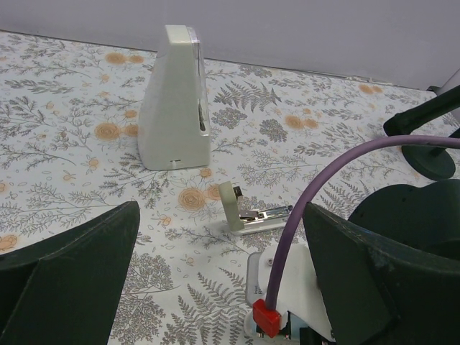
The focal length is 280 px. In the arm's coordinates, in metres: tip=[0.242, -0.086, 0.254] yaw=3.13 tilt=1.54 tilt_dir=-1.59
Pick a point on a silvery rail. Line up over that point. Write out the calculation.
Silvery rail: pixel (253, 213)
Spot straight below the gripper: (172, 308)
Error right in the image ≈ 0.092 m
Error up in the image ≈ 0.119 m
Image right, in the arm's axes = (cos(yaw), sin(yaw)) = (cos(3.13), sin(3.13)) = (-1.000, 0.012)
Image up, in the arm's axes = (-sin(yaw), cos(yaw)) = (-0.012, -1.000)
Move = error right · image right + error up · image up = 0.092 · (-1.000, 0.012) + 0.119 · (-0.012, -1.000) = (-0.093, -0.118) m
New position = tip + move = (0.242, -0.086) + (-0.093, -0.118) = (0.149, -0.204) m
Length of the move = √((-0.093)² + (-0.118)²) = 0.150 m
Lined up already (within 0.02 m)? 0.150 ≥ 0.02, so no
